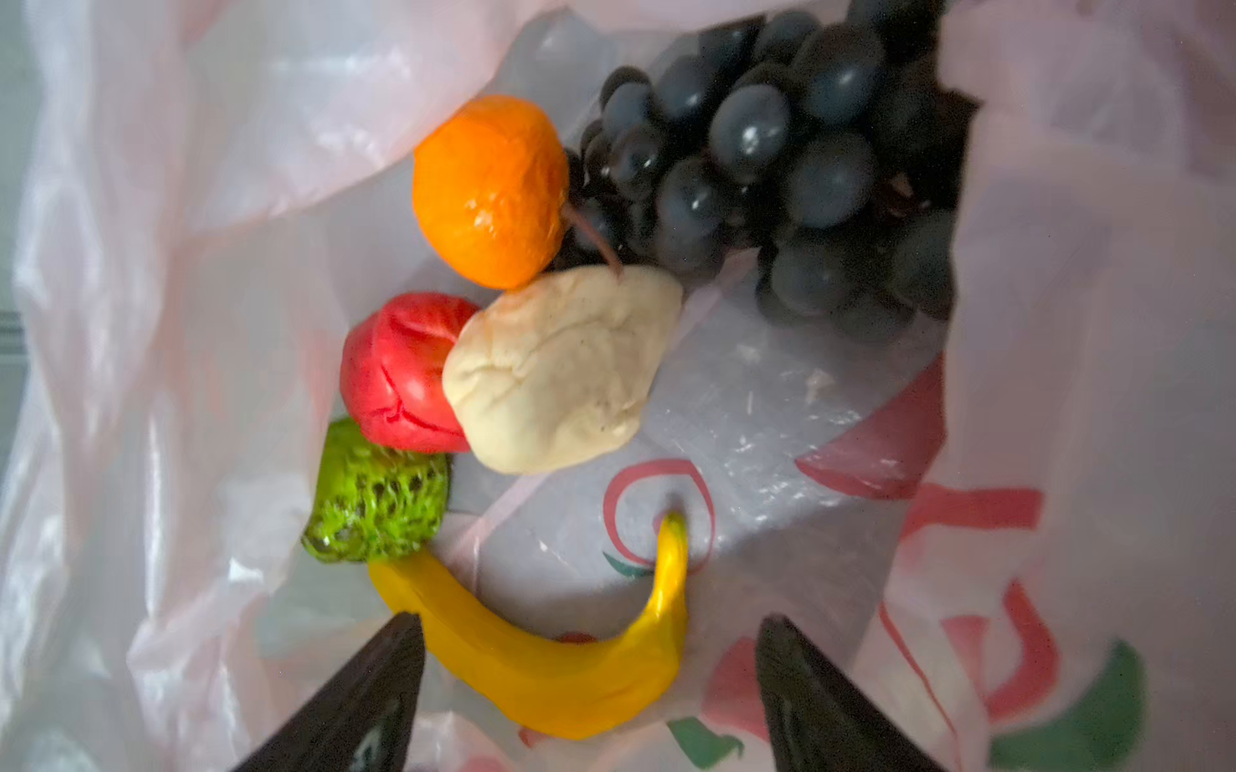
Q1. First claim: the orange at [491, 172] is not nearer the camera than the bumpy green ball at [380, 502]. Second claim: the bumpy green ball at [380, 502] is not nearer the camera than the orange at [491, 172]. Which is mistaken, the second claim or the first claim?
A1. The first claim.

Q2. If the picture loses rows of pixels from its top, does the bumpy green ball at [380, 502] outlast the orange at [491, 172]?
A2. Yes.

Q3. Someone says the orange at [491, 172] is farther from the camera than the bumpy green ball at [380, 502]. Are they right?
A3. No.

